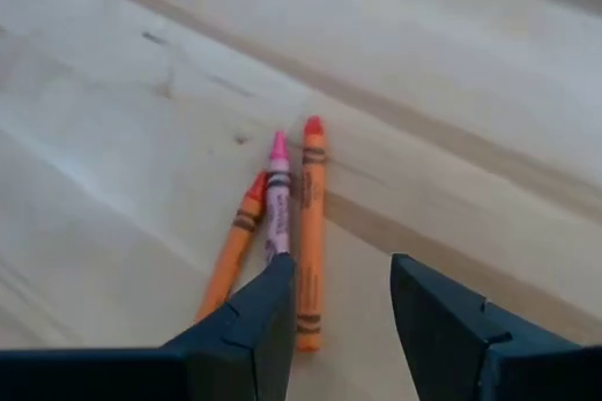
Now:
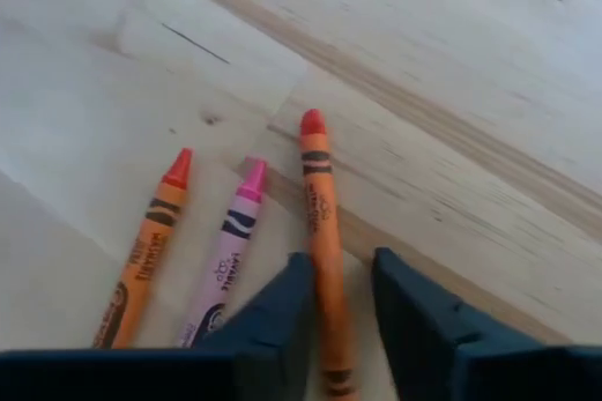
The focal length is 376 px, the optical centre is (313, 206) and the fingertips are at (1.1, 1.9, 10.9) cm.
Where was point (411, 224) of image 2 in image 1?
[403, 208]
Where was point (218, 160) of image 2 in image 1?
[247, 170]
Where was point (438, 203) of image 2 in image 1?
[425, 189]
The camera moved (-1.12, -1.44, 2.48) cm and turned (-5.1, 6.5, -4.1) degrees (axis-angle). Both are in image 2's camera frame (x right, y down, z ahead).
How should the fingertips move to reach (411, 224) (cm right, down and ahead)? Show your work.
Match in image 1: (403, 208)
Lens distortion: small
Without the rotation = (403, 208) rotated by (5.1, -6.5, 4.1) degrees = (360, 180)
Disparity in x = 360 − 411 = -51 px
Pixels from centre = 360 − 313 = 47 px
Depth = (focal length × move right − pixels from centre × move ahead) ÷ disparity = (376 × (-1.12) − 47 × 2.48) ÷ (-51) = (-421.12 − 116.56) ÷ (-51) = -537.68 ÷ (-51) = 10.5 cm
Right of the camera = (x − centre x) × depth ÷ focal length = (411 − 313) × 10.5 ÷ 376 = 2.7 cm
Down from the camera = (y − centre y) × depth ÷ focal length = (224 − 206) × 10.5 ÷ 376 = 0.5 cm
Offset = (right, down, depth) − fingertips = (2.7, 0.5, 10.5) − (1.1, 1.9, 10.9) = (1.6, -1.4, -0.4) cm
Between the fingers? maybe
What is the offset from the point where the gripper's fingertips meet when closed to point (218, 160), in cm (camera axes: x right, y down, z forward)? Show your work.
Match in image 1: (247, 170)
Lens distortion: small
Without the rotation = (247, 170) rotated by (5.1, -6.5, 4.1) degrees = (205, 128)
Disparity in y = 128 − 160 = -32 px
Pixels from centre = 128 − 206 = -78 px
Depth = (focal length × move down − pixels from centre × move ahead) ÷ disparity = (376 × (-1.44) − (-78) × 2.48) ÷ (-32) = (-541.44 − (-193.44)) ÷ (-32) = -348 ÷ (-32) = 10.9 cm
Right of the camera = (x − centre x) × depth ÷ focal length = (218 − 313) × 10.9 ÷ 376 = -2.8 cm
Down from the camera = (y − centre y) × depth ÷ focal length = (160 − 206) × 10.9 ÷ 376 = -1.3 cm
Offset = (right, down, depth) − fingertips = (-2.8, -1.3, 10.9) − (1.1, 1.9, 10.9) = (-3.9, -3.2, 0.0) cm
Between the fingers? no
